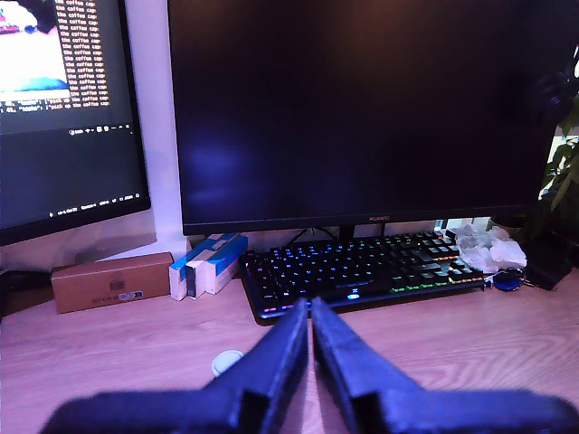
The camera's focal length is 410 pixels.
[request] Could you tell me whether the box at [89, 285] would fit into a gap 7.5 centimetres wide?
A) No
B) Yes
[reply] B
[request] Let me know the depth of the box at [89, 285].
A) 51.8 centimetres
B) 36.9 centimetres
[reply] A
